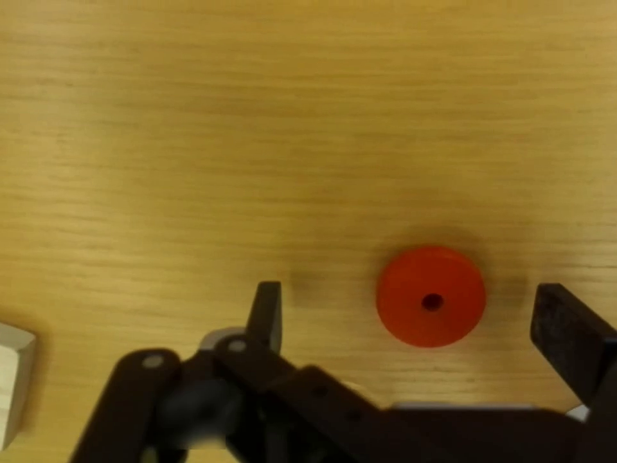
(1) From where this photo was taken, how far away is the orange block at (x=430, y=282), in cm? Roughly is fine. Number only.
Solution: 16
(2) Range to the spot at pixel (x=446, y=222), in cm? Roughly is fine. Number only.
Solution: 16
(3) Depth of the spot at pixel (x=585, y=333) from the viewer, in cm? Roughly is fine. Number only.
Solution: 13
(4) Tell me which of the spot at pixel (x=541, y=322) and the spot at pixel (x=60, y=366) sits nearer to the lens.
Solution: spot at pixel (x=541, y=322)
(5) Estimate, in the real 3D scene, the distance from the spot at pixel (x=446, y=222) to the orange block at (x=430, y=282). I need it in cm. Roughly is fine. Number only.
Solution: 2
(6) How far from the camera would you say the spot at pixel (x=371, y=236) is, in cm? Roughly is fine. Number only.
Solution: 16
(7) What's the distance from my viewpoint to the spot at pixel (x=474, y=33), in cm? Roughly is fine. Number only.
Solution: 14
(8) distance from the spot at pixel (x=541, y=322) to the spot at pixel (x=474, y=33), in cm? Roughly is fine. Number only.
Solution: 9
